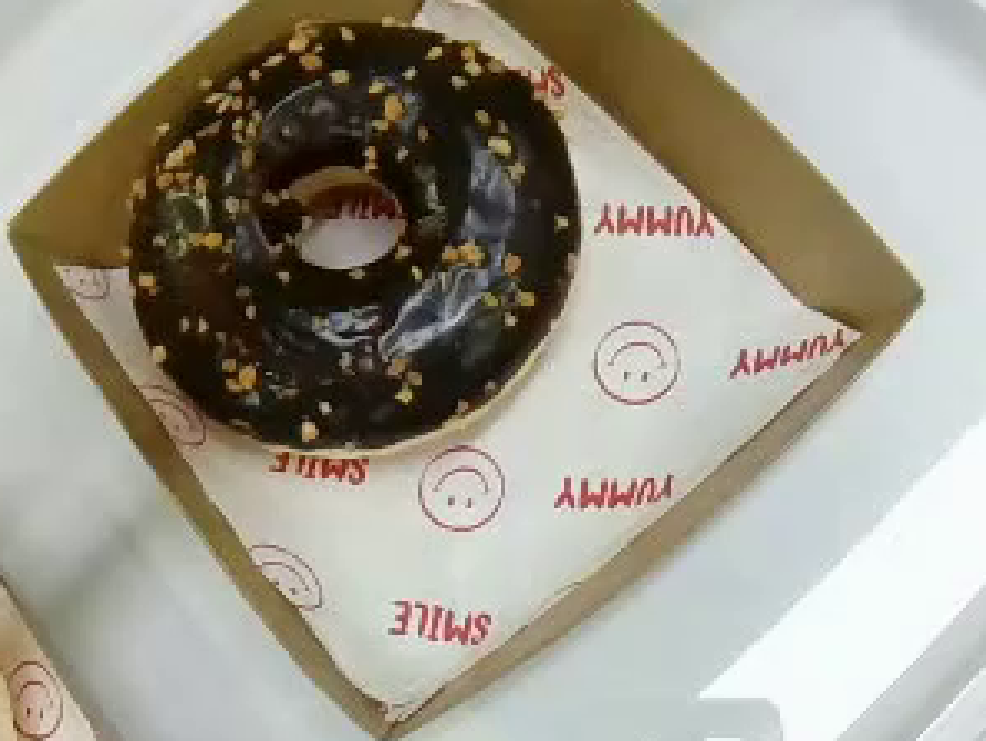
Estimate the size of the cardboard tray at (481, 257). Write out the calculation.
Actual size: about 13.9 cm
Opposite edges: (186, 507), (706, 67)
Apparent size = sqrt((706 - 186)^2 + (507 - 67)^2) = 681 px
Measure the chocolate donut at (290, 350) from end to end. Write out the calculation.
Actual size: about 9.0 cm
Opposite edges: (131, 235), (579, 235)
Apparent size = 579 - 131 = 448 px
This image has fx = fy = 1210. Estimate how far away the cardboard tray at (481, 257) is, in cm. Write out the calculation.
Depth = focal length * actual size / apparent size = 1210 * 13.9 / 681 = 24.7 cm
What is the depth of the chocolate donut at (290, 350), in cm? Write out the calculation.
Depth = focal length * actual size / apparent size = 1210 * 9.0 / 448 = 24.3 cm
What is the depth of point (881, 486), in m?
0.229
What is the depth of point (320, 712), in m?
0.248
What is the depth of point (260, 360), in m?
0.228
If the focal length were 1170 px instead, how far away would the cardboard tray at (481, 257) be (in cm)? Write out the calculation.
Depth = focal length * actual size / apparent size = 1170 * 13.9 / 681 = 23.9 cm
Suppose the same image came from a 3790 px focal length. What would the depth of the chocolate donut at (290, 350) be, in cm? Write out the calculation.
Depth = focal length * actual size / apparent size = 3790 * 9.0 / 448 = 76.1 cm
